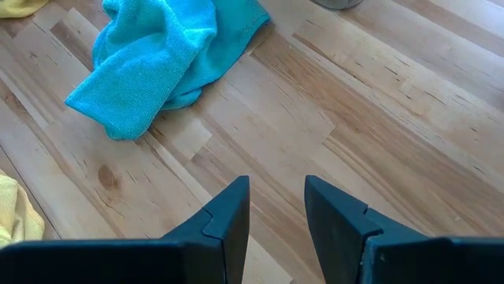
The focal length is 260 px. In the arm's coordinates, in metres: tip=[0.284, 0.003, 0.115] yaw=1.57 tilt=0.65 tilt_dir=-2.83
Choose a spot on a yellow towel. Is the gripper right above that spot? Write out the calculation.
Yellow towel: at (21, 222)
Spot straight below the gripper: (301, 198)
Gap right in the picture ≈ -0.282 m
Gap up in the picture ≈ -0.023 m
Picture right, in the arm's axes = (cos(yaw), sin(yaw)) = (cos(1.57), sin(1.57)) = (0.001, 1.000)
Picture up, in the arm's axes = (-sin(yaw), cos(yaw)) = (-1.000, 0.001)
Move = gap right × picture right + gap up × picture up = -0.282 × (0.001, 1.000) + (-0.023) × (-1.000, 0.001) = (0.023, -0.282) m
Target = tip + move = (0.284, 0.003) + (0.023, -0.282) = (0.307, -0.279) m
Distance to move = √(0.023² + (-0.282)²) = 0.283 m
Lined up (within 0.02 m)? 0.283 ≥ 0.02, so no
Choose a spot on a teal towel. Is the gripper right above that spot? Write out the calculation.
Teal towel: at (170, 43)
Spot straight below the gripper: (301, 198)
Gap right in the picture ≈ -0.110 m
Gap up in the picture ≈ 0.137 m
Picture right, in the arm's axes = (cos(yaw), sin(yaw)) = (cos(1.57), sin(1.57)) = (0.001, 1.000)
Picture up, in the arm's axes = (-sin(yaw), cos(yaw)) = (-1.000, 0.001)
Move = gap right × picture right + gap up × picture up = -0.110 × (0.001, 1.000) + 0.137 × (-1.000, 0.001) = (-0.137, -0.110) m
Target = tip + move = (0.284, 0.003) + (-0.137, -0.110) = (0.147, -0.107) m
Distance to move = √((-0.137)² + (-0.110)²) = 0.176 m
Lined up (within 0.02 m)? 0.176 ≥ 0.02, so no
